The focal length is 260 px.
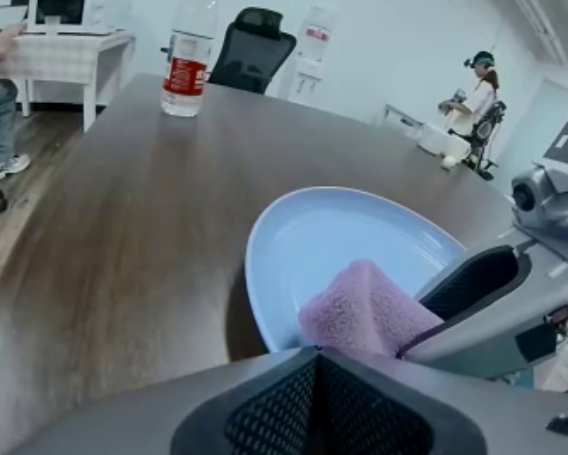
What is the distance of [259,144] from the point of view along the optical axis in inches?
15.26

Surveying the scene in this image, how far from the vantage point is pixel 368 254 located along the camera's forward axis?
0.787 feet

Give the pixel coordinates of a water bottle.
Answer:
(189, 65)

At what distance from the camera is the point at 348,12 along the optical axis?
2.112m

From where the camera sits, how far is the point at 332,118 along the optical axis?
0.698m

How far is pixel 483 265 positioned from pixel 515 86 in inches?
207.62

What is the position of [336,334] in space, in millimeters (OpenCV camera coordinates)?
(24, 52, 118)

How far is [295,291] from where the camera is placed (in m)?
0.182

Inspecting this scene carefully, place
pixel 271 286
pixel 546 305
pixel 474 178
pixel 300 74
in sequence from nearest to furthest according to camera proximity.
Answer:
pixel 546 305
pixel 271 286
pixel 474 178
pixel 300 74

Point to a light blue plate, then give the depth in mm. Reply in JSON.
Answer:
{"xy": [322, 243], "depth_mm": 230}

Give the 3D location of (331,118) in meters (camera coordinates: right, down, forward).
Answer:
(0.129, -0.308, 0.689)

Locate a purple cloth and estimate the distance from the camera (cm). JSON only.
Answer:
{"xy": [360, 308], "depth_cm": 12.0}

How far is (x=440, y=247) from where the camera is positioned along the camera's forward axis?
0.850ft

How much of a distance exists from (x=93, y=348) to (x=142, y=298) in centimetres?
4.1

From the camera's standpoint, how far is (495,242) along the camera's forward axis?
0.140 metres

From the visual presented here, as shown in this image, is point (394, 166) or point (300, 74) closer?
point (394, 166)

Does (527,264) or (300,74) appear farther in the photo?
(300,74)

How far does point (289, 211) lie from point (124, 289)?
0.467 feet

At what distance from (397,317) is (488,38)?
178.47 inches

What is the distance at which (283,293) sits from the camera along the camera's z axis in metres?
0.176
